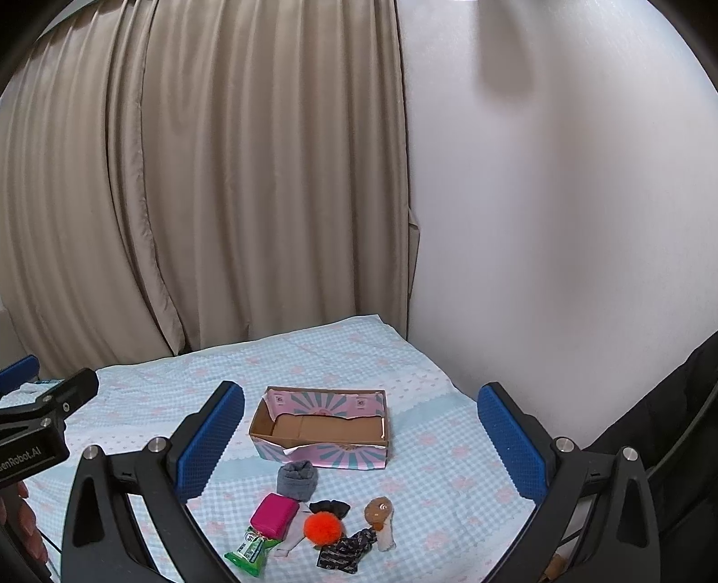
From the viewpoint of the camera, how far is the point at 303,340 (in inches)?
38.10

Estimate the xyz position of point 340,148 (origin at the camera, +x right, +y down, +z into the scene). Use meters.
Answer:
(-0.072, -0.553, 0.962)

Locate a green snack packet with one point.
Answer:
[250, 554]

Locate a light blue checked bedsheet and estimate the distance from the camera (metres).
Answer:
(449, 472), 0.486 metres

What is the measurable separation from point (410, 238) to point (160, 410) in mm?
1124

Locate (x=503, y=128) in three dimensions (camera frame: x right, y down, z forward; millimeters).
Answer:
(405, -467, 602)

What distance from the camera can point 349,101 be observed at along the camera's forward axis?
91.4 centimetres

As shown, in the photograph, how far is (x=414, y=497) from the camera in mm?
436

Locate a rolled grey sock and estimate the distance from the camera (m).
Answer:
[295, 481], 0.434 m

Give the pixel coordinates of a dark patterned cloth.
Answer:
(345, 553)

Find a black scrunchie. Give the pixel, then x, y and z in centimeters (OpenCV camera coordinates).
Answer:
(330, 508), at (-5.5, 41.1, 40.4)

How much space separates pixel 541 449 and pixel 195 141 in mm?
1099

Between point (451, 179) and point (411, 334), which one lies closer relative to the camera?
point (451, 179)

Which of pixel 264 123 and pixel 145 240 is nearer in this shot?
pixel 145 240

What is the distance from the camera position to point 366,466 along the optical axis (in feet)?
1.689

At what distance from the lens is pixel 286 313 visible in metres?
1.133

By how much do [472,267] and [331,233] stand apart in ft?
1.813

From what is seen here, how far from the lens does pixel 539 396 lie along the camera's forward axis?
0.621 meters

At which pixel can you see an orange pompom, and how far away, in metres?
(322, 528), 0.335 metres

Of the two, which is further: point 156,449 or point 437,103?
point 437,103

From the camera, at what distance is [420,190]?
1.030 metres

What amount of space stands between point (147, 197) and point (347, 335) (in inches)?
36.03

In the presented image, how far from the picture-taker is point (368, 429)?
2.057 feet
